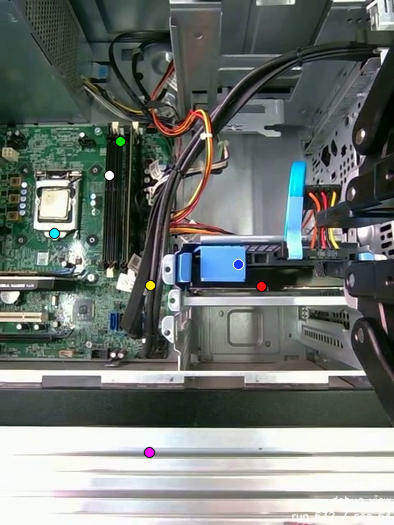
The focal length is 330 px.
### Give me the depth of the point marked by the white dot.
Approximately 0.337m.

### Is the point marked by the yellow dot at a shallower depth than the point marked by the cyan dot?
Yes.

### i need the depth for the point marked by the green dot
It's roughly 0.338m from the lens.

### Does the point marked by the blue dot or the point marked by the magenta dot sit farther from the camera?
The point marked by the magenta dot, I'd say.

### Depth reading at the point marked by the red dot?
0.191m or so.

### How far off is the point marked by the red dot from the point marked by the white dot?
The distance is about 0.222m.

